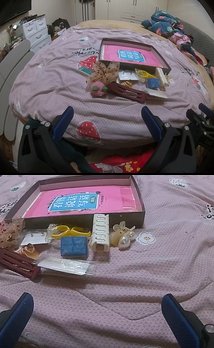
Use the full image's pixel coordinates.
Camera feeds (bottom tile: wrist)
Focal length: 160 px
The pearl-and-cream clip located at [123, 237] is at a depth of 25.5 cm.
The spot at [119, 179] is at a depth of 42.8 cm.
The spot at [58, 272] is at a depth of 21.2 cm.
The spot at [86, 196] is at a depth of 38.9 cm.
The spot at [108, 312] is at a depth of 19.0 cm.
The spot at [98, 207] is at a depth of 35.4 cm.
